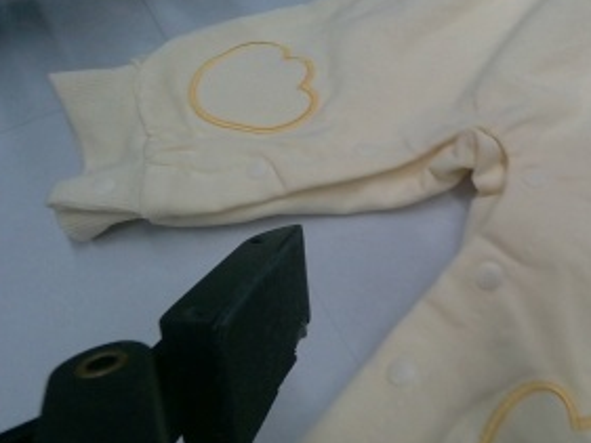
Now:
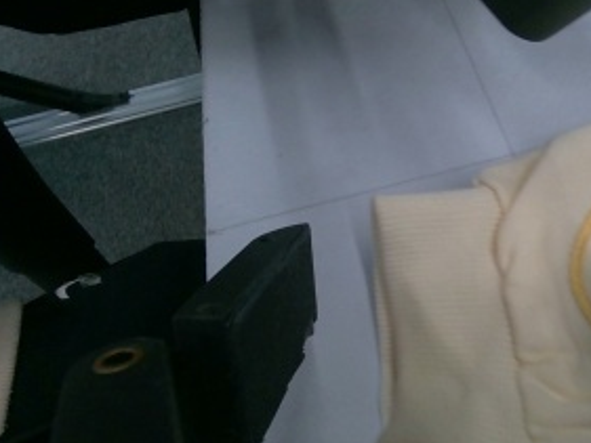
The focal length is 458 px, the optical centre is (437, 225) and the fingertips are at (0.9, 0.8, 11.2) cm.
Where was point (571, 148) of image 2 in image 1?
[181, 42]
